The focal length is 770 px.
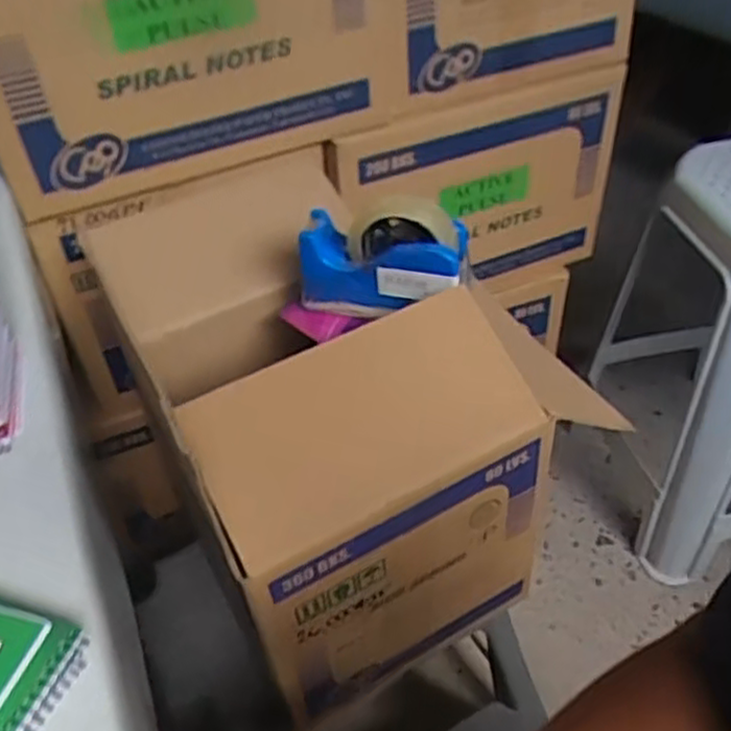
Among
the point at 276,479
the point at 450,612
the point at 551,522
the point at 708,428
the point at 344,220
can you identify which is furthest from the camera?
the point at 551,522

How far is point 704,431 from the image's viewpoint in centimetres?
106.7

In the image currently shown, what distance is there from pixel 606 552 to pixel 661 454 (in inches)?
10.50

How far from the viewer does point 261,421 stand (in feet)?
1.852

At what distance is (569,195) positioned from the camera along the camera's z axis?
1.065 meters

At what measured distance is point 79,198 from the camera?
2.584ft

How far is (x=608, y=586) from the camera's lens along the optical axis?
126.1 cm

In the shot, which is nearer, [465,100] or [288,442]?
[288,442]

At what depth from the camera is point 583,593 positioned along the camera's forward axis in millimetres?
1257

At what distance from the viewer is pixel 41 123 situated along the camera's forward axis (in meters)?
0.717

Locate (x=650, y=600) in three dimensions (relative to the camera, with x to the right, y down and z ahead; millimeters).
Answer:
(458, 379, 1234)

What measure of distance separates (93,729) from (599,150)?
3.033 feet

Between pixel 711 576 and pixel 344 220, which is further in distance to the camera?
pixel 711 576

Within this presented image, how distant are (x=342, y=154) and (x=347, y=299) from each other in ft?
0.780

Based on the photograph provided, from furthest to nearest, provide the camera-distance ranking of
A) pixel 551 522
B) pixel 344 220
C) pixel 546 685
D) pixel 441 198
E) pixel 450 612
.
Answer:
pixel 551 522, pixel 546 685, pixel 441 198, pixel 344 220, pixel 450 612

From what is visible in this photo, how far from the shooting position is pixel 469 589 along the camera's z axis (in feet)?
2.391

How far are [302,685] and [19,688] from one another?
0.383 m

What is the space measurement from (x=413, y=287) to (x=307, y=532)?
0.251m

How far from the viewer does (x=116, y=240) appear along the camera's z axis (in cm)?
83.1

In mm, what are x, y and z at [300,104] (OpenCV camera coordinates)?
(-69, -276, 811)

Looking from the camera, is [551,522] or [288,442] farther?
[551,522]

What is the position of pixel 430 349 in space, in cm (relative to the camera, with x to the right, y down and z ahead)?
(5.3, -1.3, 62.3)

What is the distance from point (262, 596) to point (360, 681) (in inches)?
9.70
